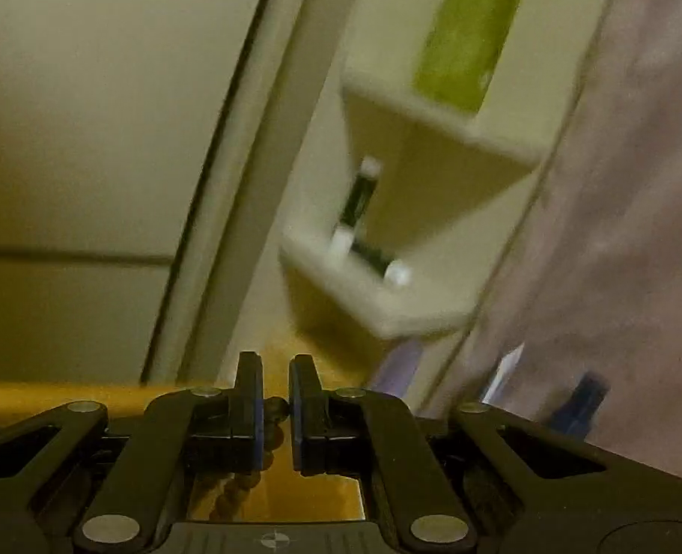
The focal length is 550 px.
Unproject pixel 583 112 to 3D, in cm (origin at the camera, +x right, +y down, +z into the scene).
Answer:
(16.4, -10.4, 33.4)

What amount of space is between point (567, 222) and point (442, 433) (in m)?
0.29

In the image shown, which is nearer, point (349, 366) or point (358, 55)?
point (358, 55)

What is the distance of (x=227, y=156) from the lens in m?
0.55

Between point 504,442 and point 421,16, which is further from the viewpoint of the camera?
point 421,16

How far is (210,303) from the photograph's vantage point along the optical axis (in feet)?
2.06

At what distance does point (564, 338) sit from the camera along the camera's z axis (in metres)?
0.34

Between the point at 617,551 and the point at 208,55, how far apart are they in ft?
1.72

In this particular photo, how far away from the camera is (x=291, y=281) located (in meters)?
0.45

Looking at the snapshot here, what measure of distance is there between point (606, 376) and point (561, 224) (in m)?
0.10

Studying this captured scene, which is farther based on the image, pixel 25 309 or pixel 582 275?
pixel 25 309

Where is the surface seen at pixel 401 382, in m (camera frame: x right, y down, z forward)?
(0.042, 0.072, 0.376)

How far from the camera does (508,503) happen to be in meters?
0.07

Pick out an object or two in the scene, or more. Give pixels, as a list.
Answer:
- bead strand (249, 478)
- orange tray (35, 401)

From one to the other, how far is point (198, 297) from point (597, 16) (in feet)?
1.57

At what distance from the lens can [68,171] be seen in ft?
1.51

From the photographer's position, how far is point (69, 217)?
0.48 meters

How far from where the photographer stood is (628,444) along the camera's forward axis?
0.31 meters
